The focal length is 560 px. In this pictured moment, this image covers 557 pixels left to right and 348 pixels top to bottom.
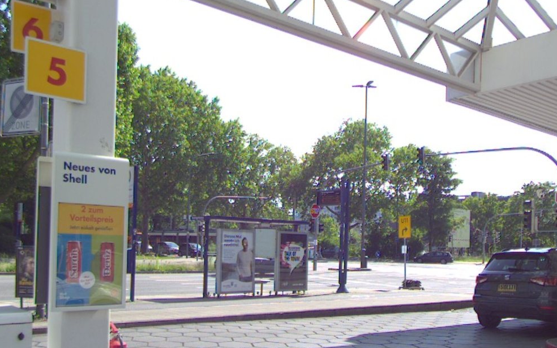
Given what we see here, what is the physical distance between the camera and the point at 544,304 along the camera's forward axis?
9.57 meters

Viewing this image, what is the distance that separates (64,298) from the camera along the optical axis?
3065 mm

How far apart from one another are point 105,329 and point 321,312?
5070mm

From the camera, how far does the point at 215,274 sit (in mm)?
15972

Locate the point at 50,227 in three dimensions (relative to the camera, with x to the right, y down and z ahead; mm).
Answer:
(-1265, 286, 3034)

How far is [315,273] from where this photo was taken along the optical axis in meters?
29.8

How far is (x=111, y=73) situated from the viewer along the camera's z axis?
3443 millimetres

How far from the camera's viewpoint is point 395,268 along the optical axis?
35.5 meters

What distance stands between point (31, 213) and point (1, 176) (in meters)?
39.9

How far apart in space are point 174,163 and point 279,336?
5062 cm

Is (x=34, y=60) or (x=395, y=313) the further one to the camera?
(x=395, y=313)

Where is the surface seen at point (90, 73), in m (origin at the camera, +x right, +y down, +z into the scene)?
(-1.11, -0.56, 3.32)

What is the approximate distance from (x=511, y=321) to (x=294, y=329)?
493 cm

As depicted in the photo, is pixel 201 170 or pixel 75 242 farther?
pixel 201 170

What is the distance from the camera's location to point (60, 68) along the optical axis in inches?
124

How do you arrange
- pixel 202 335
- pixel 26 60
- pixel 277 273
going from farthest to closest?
pixel 277 273 → pixel 202 335 → pixel 26 60

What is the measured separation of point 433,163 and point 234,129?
92.5 ft

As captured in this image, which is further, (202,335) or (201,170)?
(201,170)

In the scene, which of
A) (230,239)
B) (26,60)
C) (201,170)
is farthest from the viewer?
(201,170)

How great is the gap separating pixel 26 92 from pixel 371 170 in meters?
72.7

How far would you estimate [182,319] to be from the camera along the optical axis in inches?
381

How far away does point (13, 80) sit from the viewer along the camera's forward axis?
2976 millimetres

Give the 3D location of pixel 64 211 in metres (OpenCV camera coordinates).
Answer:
(-1.21, 0.20, 3.09)
